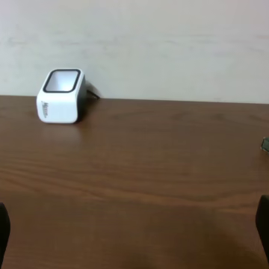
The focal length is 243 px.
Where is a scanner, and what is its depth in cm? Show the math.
Pixel: (62, 95)
Opposite edges: (36, 95), (86, 95)
Apparent size = 86 - 36 = 50 px
Real size ≈ 10.7 cm
Depth = focal length · real size / apparent size = 243 · 10.7 / 50 = 52.0 cm
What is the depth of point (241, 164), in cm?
38.8
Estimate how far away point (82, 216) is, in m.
0.307
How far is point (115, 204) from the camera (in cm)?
32.3
